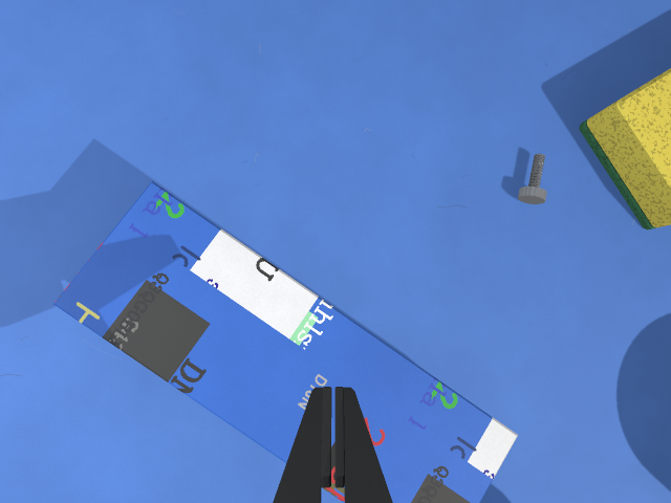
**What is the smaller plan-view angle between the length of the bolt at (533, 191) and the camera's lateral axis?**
76 degrees

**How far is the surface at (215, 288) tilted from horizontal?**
0 degrees

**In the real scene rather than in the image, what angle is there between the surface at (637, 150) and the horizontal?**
89 degrees

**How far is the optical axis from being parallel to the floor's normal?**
10 degrees

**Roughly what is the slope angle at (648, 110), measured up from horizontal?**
0 degrees

